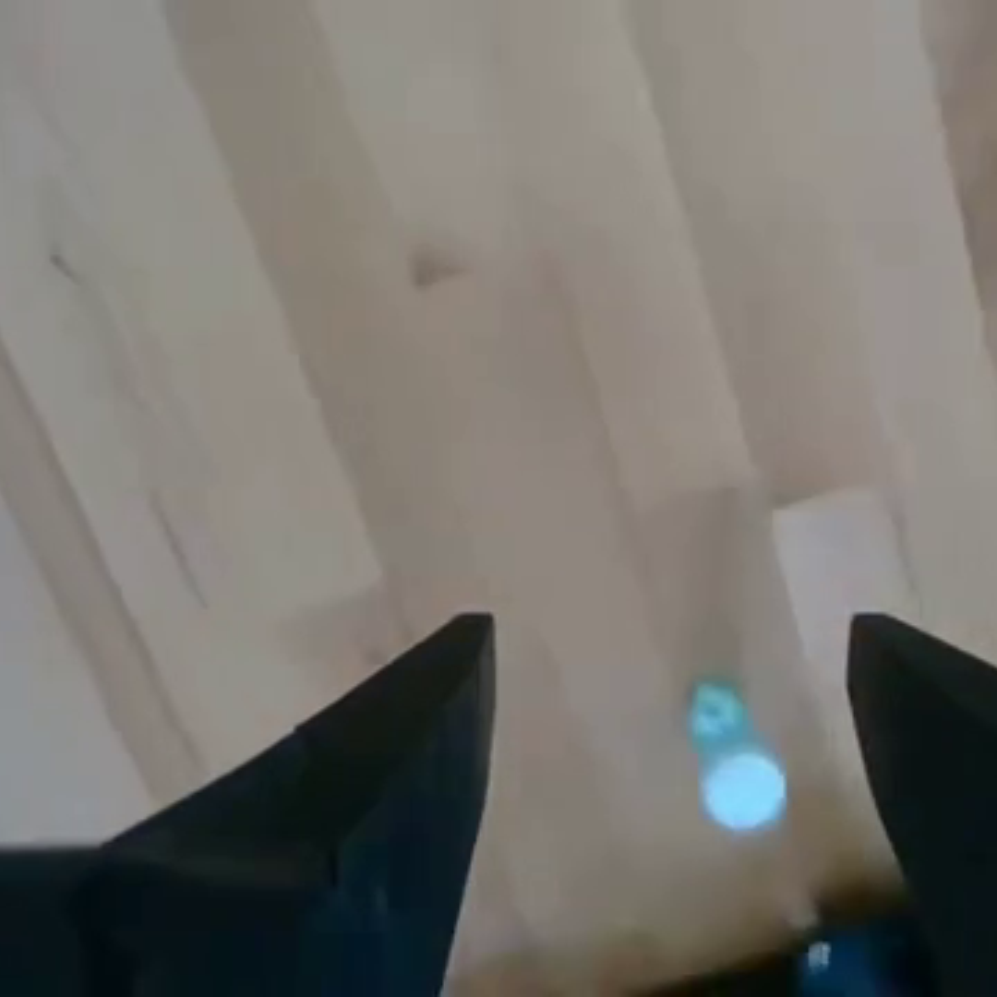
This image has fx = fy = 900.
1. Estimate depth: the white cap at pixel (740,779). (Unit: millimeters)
360 mm
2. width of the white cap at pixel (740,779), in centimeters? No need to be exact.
3 cm
